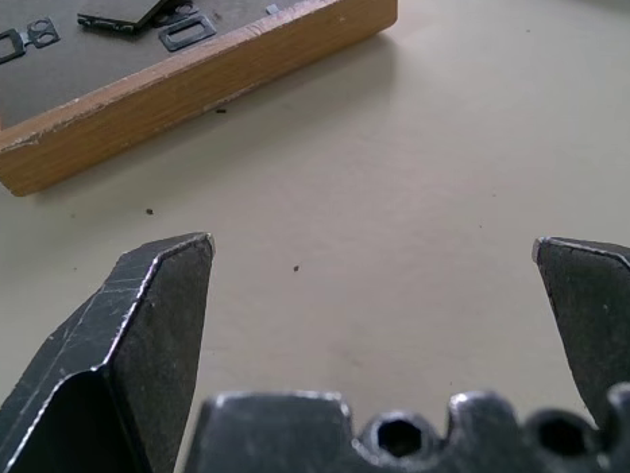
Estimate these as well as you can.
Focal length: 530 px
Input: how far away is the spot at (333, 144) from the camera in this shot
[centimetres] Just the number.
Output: 19.1
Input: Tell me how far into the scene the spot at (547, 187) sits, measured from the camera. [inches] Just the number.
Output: 6.6
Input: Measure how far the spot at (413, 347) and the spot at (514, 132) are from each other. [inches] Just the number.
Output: 3.6
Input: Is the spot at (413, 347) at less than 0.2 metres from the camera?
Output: Yep.
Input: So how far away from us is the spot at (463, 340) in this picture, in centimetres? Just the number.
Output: 14.1
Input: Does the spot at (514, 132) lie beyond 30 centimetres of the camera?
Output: Nope.
